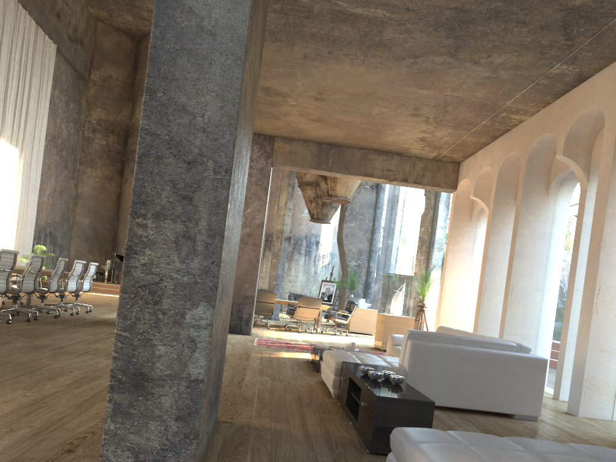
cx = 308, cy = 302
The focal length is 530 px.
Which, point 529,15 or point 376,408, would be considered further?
point 529,15

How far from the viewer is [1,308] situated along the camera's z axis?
7.96m

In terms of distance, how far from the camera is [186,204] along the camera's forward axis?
8.08ft

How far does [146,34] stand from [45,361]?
75.6 feet

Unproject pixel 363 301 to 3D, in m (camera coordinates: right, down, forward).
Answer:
(2.92, -0.07, 27.74)

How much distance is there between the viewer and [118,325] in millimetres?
2454

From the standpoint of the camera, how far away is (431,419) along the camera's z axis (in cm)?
326

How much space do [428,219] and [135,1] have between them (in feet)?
50.1

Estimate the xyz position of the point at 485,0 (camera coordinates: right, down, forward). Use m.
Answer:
(1.65, -2.81, 4.92)

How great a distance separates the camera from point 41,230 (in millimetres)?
20100

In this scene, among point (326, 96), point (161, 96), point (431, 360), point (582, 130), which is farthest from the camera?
point (326, 96)

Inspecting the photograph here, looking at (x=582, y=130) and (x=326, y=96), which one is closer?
(x=582, y=130)

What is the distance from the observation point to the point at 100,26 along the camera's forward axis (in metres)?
23.0

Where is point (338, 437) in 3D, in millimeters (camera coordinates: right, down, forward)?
(206, 910, 3577)

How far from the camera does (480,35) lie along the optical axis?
18.2 feet

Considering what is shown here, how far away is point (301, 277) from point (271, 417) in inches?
785

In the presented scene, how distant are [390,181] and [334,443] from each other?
784 centimetres

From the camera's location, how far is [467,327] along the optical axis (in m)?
26.9

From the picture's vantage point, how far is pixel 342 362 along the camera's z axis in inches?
186

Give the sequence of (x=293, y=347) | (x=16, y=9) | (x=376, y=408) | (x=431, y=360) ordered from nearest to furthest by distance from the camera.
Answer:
(x=376, y=408)
(x=431, y=360)
(x=293, y=347)
(x=16, y=9)

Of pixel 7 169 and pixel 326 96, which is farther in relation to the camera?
pixel 7 169

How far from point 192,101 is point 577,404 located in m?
5.08

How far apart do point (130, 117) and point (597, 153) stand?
2246cm
